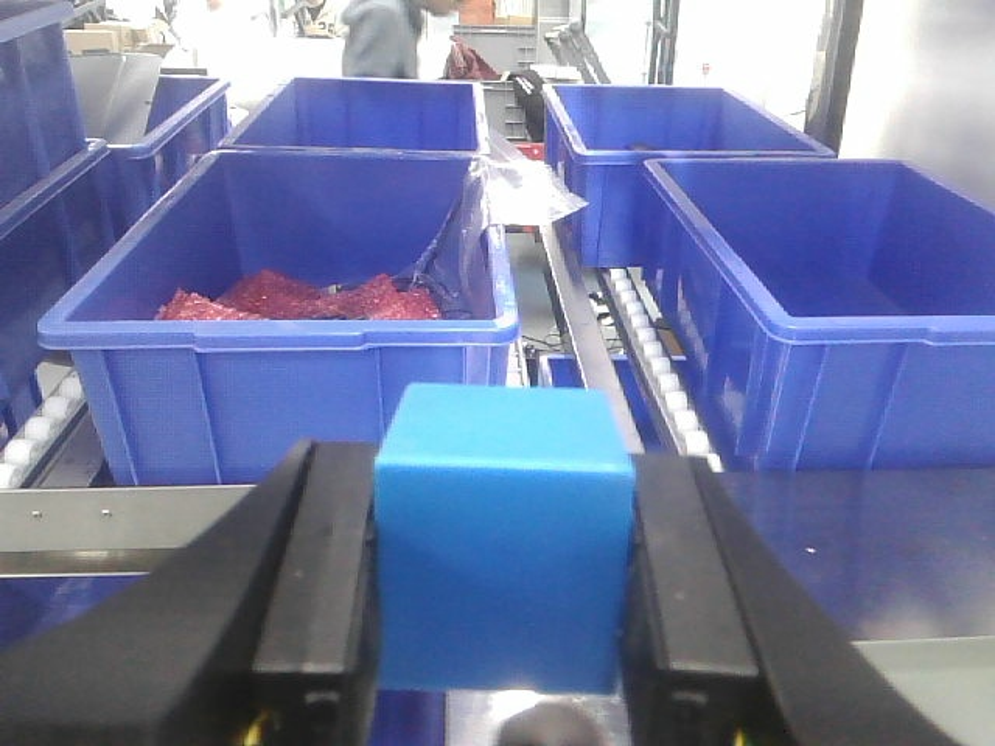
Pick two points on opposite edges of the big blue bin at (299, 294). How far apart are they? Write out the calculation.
Physical span ≈ 37.7 cm
Edges: (78, 367), (496, 230)
Span in pixels = √((496 − 78)² + (367 − 230)²) = 440 px
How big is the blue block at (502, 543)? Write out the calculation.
Physical span ≈ 4.3 cm
Edges: (500, 687), (506, 389)
Span in pixels = √((506 − 500)² + (687 − 389)²) = 298 px
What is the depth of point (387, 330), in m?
0.564
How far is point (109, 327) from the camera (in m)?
0.555
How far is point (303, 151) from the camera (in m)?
0.966
